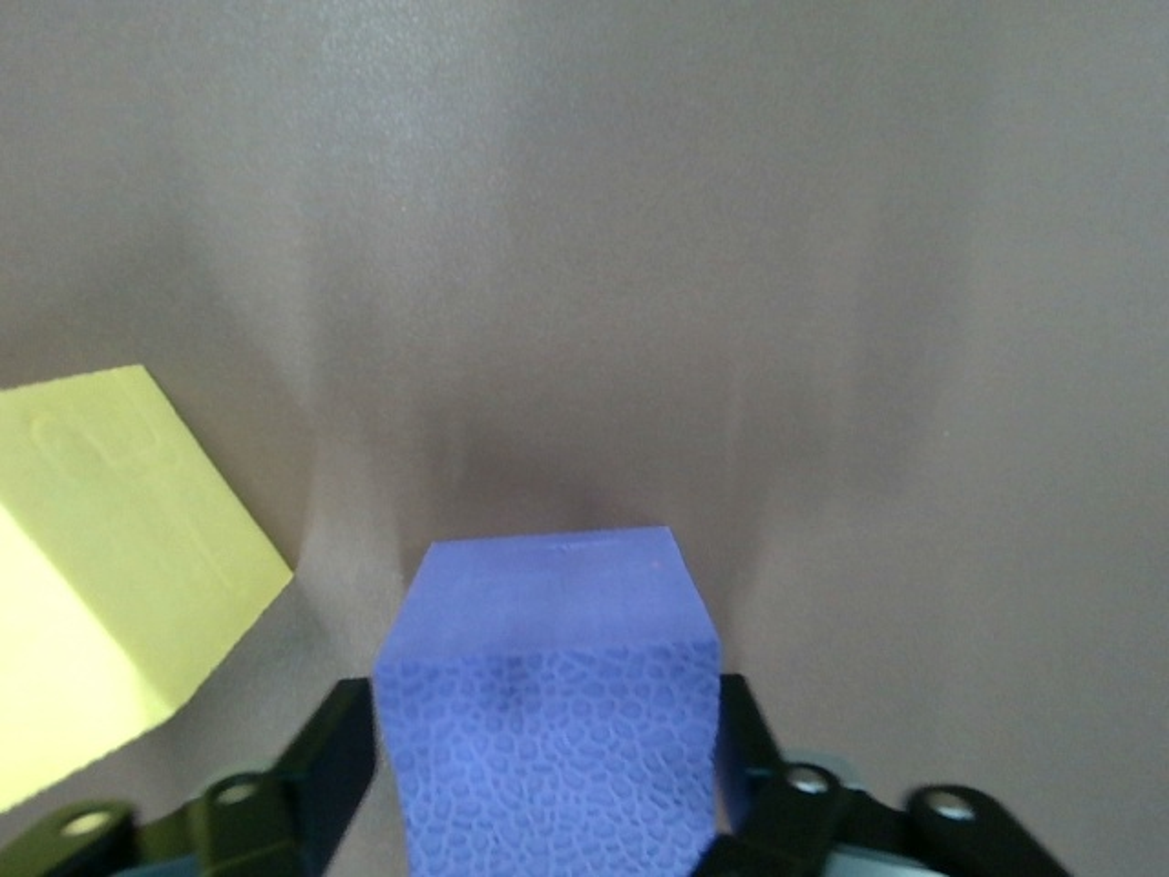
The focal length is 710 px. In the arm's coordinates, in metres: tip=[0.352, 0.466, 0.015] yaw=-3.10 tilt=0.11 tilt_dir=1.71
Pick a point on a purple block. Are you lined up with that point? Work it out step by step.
Purple block: at (545, 704)
Spot straight below the gripper: (541, 698)
Offset right in the picture: about 0.003 m
Offset up in the picture: about 0.025 m
Picture right, in the arm's axes = (cos(yaw), sin(yaw)) = (cos(-3.10), sin(-3.10)) = (-0.999, -0.042)
Picture up, in the arm's axes = (-sin(yaw), cos(yaw)) = (0.042, -0.999)
Move = offset right * picture right + offset up * picture up = 0.003 * (-0.999, -0.042) + 0.025 * (0.042, -0.999) = (-0.002, -0.025) m
New position = tip + move = (0.352, 0.466) + (-0.002, -0.025) = (0.350, 0.441) m
Distance to move = sqrt((-0.002)^2 + (-0.025)^2) = 0.025 m
Lined up (within 0.02 m)? 0.025 >= 0.02, so no
